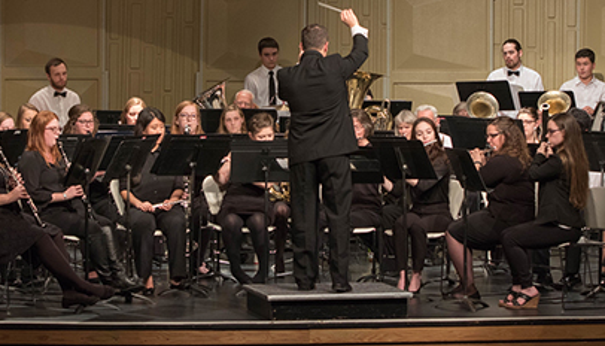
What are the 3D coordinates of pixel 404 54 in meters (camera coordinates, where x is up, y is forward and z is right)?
(1.33, 21.16, 1.15)

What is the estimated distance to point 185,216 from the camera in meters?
11.8

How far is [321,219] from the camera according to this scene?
1259 cm

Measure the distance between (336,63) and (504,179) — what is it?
1.94 meters

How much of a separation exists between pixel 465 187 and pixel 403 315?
106 cm

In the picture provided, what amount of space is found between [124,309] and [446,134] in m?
5.30

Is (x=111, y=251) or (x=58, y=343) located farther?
(x=111, y=251)

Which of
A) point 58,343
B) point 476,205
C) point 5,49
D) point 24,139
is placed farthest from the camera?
point 5,49

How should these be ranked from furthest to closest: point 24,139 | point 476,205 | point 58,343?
point 476,205, point 24,139, point 58,343

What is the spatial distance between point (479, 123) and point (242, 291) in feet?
6.81

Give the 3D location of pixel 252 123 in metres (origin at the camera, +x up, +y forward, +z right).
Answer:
(0.32, 12.20, -0.32)

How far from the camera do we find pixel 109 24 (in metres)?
20.7

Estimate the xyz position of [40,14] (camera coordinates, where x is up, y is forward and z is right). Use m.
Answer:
(1.73, 20.50, -2.85)

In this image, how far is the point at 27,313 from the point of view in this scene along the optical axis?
1018cm

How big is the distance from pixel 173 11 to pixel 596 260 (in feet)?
24.9

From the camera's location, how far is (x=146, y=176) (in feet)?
40.6

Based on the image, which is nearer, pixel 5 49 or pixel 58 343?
pixel 58 343

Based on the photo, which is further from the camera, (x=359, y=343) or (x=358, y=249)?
(x=358, y=249)

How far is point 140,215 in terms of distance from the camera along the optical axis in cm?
1172

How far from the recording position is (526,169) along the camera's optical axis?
11.0 metres

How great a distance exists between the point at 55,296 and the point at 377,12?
1021cm

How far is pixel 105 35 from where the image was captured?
20.7 m

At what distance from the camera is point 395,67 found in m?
21.1
